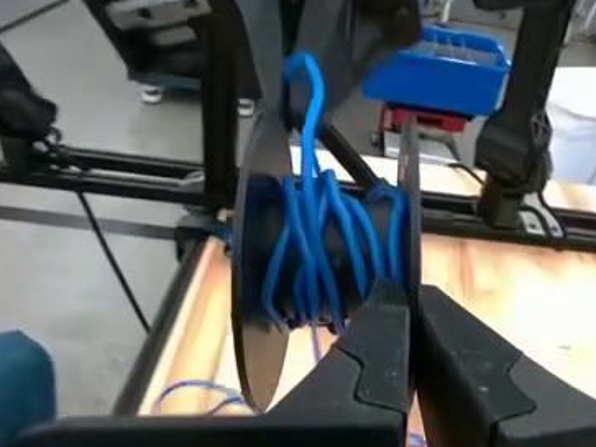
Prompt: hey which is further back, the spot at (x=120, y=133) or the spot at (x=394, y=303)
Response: the spot at (x=120, y=133)

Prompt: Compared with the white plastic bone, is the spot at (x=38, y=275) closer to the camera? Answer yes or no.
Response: no white plastic bone in view

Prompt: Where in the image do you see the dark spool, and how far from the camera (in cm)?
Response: (x=263, y=270), 11.8 centimetres

